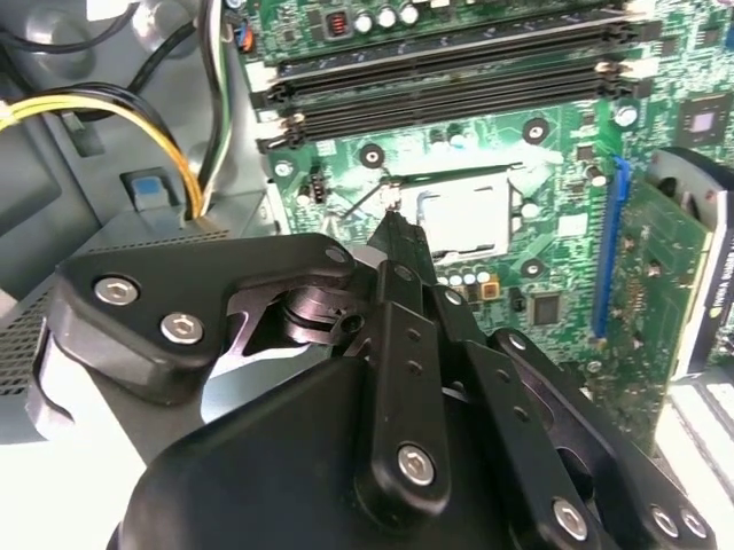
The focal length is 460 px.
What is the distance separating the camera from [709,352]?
18.2cm

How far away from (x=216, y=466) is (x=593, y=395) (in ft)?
0.91

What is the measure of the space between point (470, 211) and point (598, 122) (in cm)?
6.8

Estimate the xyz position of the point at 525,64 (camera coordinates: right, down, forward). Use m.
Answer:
(0.067, -0.087, 0.189)

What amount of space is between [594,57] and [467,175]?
0.07 metres

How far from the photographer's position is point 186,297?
79mm

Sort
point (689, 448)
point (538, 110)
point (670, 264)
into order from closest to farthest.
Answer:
point (670, 264)
point (538, 110)
point (689, 448)

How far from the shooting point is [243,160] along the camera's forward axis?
22.9 cm

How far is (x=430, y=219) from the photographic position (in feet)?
0.74

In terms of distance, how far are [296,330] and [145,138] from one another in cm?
16.9

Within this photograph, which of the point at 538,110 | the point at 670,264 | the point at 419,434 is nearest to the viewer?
the point at 419,434

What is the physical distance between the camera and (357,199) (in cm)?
22.9

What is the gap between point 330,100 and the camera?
20.2 cm

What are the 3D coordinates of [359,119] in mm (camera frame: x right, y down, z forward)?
(-3, -68, 203)

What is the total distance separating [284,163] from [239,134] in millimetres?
28

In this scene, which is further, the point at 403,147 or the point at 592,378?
the point at 592,378

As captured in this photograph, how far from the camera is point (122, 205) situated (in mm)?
248

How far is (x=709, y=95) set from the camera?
0.636 ft

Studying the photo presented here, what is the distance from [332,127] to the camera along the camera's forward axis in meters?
0.20

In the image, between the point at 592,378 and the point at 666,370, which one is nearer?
the point at 666,370

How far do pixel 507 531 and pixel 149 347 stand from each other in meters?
0.06

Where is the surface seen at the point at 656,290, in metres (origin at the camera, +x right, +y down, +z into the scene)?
(0.122, 0.008, 0.188)

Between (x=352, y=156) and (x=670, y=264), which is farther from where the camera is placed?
(x=352, y=156)
